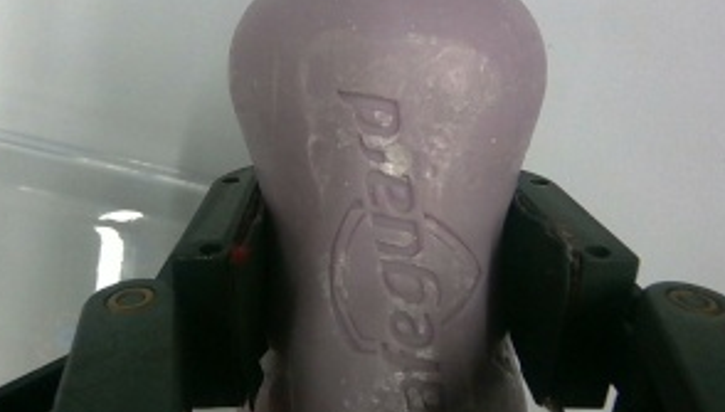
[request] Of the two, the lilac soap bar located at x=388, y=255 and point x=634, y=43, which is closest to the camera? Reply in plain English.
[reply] Comparing how far the lilac soap bar located at x=388, y=255 and point x=634, y=43 are from the camera, the nearer is the lilac soap bar located at x=388, y=255.
